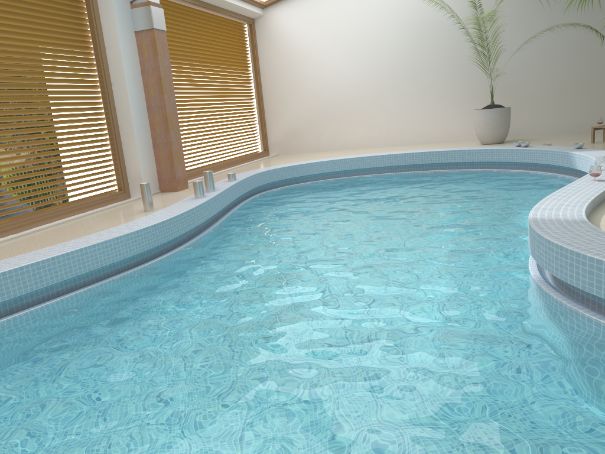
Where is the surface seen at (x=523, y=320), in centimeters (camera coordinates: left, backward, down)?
(-118, -280, 50)

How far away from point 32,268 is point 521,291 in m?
3.32

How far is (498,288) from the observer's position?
3.28 meters

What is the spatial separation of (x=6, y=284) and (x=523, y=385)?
3290 mm

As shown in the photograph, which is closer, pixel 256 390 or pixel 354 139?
pixel 256 390

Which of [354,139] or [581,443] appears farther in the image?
[354,139]

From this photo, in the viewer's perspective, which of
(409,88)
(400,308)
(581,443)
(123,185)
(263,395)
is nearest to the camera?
(581,443)

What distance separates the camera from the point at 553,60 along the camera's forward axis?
394 inches

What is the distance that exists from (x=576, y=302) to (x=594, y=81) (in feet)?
28.2

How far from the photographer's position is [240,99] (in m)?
11.3

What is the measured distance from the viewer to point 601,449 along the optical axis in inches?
69.2

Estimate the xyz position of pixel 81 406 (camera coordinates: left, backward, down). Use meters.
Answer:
(1.00, -2.37, 0.81)

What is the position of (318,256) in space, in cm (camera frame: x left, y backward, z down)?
(-14, -441, 25)

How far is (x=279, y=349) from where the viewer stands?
108 inches

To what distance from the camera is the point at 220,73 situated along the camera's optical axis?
1055 cm

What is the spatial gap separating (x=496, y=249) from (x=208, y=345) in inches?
95.4

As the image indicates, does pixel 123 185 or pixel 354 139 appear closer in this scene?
pixel 123 185

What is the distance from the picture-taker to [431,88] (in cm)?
1077

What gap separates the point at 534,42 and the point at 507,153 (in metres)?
3.40

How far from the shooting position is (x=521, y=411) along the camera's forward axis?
201cm

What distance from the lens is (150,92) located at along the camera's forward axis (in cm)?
718

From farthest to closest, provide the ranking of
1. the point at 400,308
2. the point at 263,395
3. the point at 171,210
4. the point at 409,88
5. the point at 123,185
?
1. the point at 409,88
2. the point at 123,185
3. the point at 171,210
4. the point at 400,308
5. the point at 263,395

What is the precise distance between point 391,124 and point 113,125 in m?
6.18
